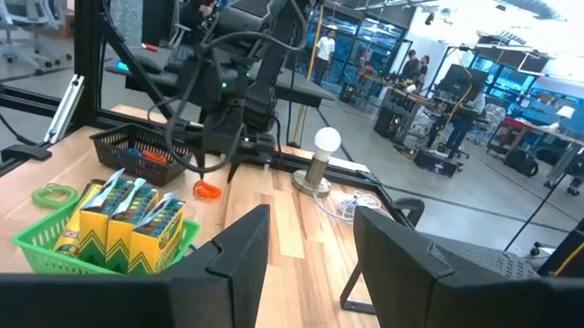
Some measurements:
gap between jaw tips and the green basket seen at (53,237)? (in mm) ~358mm.
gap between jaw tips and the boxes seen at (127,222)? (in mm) ~253mm.
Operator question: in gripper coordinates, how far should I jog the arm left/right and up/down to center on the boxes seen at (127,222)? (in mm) Left 172mm and down 99mm.
